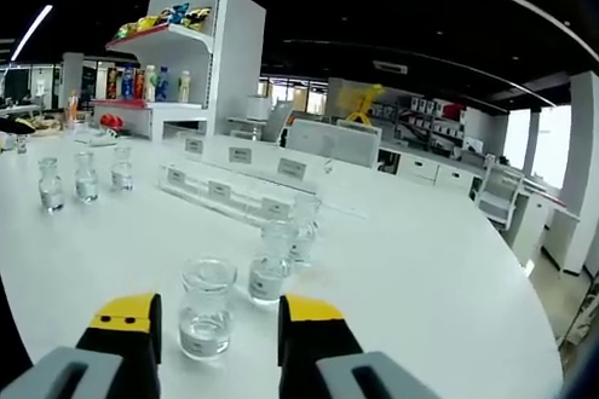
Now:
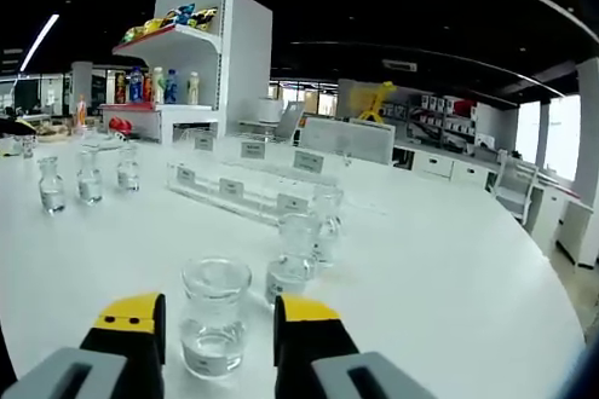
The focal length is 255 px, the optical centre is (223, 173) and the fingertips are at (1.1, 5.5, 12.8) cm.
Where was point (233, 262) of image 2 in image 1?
[223, 262]
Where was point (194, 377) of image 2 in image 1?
[188, 358]
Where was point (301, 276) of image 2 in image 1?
[280, 273]
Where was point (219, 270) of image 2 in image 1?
[212, 269]
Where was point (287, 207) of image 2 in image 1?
[270, 210]
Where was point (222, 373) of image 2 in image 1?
[212, 354]
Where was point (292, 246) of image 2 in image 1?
[271, 249]
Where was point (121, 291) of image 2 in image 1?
[117, 290]
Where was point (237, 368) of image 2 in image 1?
[225, 350]
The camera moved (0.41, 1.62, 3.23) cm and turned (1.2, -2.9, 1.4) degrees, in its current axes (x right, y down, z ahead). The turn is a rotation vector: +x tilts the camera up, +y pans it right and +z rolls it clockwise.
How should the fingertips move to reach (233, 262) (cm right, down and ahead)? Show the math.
Match in image 1: (223, 262)
Lens distortion: small
Corrected for the turn = (223, 262) rotated by (-1.2, 2.9, -1.4) degrees = (238, 268)
Parallax in y = 268 - 262 = 6 px, too small to triangulate
Depth ≈ 14.2 cm
Right of the camera ≈ 0.6 cm
Down from the camera ≈ 5.2 cm
Offset = (right, down, depth) - fingertips = (0.6, 5.2, 14.2) - (1.1, 5.5, 12.8) = (-0.5, -0.3, 1.4) cm
Between the fingers? maybe
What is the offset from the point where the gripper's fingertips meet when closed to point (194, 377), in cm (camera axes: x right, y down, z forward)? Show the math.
Match in image 1: (188, 358)
Lens distortion: too large to triangulate
Depth ≈ 13.7 cm
Right of the camera ≈ -2.1 cm
Down from the camera ≈ 14.6 cm
Offset = (right, down, depth) - fingertips = (-2.1, 14.6, 13.7) - (1.1, 5.5, 12.8) = (-3.2, 9.1, 0.9) cm
Between the fingers? no
